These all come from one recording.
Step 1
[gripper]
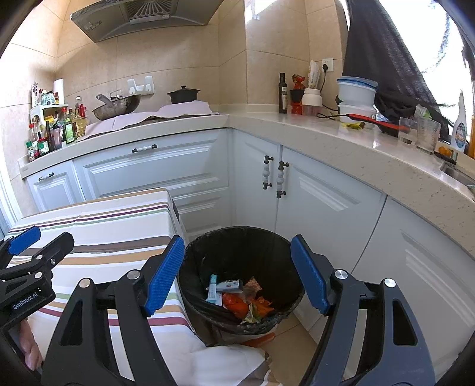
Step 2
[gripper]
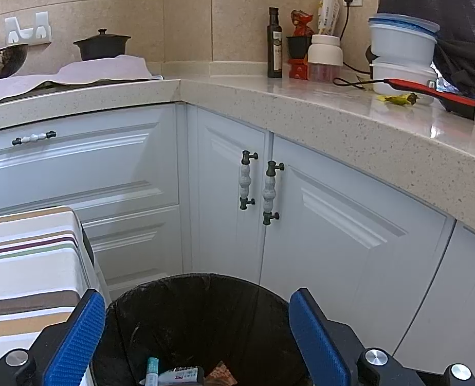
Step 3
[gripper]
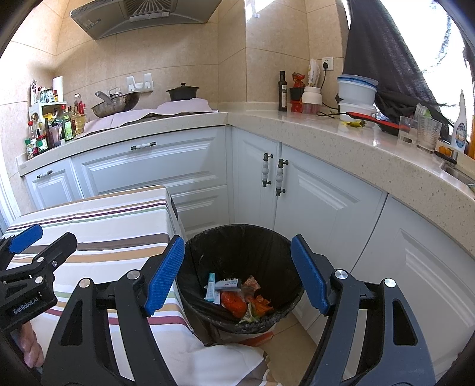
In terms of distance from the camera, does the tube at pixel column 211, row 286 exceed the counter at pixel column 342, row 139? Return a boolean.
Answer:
True
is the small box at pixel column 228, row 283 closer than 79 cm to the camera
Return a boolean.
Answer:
True
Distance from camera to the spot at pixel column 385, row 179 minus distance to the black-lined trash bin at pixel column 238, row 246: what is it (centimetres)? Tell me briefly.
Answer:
Something like -25.4 cm.
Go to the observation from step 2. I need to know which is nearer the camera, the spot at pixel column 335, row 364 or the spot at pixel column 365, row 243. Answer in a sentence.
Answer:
The spot at pixel column 335, row 364 is closer to the camera.
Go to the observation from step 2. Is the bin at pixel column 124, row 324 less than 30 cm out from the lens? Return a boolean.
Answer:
False
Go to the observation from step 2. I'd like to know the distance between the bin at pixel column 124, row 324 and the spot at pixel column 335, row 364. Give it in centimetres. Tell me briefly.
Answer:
Looks like 38.6 cm.
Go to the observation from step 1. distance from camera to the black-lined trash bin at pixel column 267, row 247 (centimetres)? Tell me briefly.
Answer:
Roughly 44.8 cm from the viewpoint.
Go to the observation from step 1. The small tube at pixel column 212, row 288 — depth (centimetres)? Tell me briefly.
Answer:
About 42.1 cm from the camera.
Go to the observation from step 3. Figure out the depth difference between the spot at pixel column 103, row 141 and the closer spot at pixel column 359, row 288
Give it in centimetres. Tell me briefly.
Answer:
55.4 cm farther.
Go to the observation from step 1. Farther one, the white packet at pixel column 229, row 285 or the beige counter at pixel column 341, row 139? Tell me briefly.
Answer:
Farther: the white packet
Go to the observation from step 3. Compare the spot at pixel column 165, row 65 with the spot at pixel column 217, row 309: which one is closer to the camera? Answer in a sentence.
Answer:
The spot at pixel column 217, row 309 is the nearer one.
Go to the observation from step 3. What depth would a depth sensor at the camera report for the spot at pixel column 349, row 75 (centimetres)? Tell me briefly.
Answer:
The depth is 50.2 cm.
